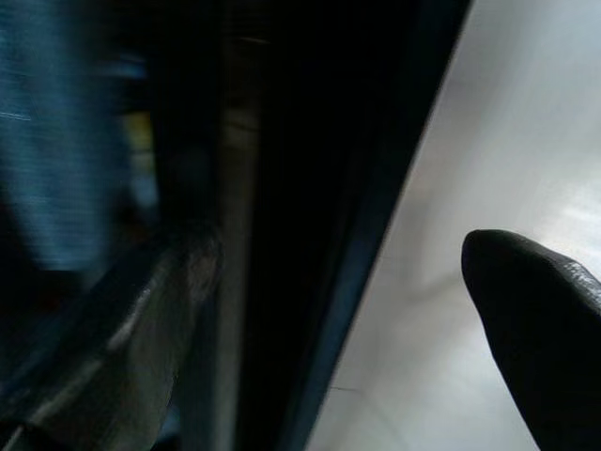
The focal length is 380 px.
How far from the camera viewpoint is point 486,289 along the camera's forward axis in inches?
3.52

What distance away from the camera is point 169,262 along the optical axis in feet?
0.238

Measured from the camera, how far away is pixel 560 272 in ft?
0.232

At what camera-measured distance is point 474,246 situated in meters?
0.097

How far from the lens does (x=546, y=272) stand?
73 millimetres

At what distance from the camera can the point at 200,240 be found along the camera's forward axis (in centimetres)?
8.7

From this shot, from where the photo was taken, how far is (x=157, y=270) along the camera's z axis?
6.9 cm
